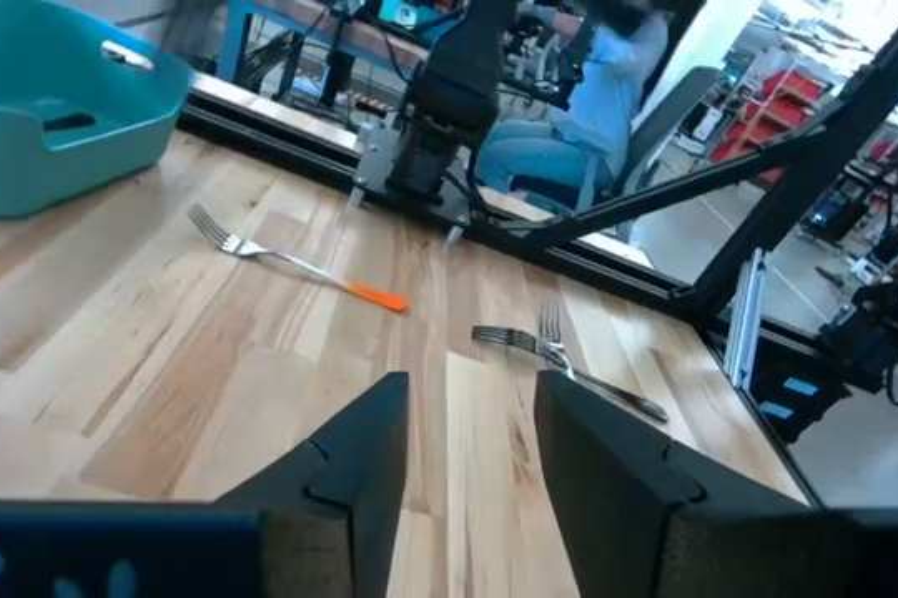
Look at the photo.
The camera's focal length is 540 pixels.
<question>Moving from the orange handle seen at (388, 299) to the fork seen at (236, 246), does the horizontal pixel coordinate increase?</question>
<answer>no</answer>
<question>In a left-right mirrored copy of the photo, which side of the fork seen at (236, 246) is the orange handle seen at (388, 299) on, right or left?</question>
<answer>left</answer>
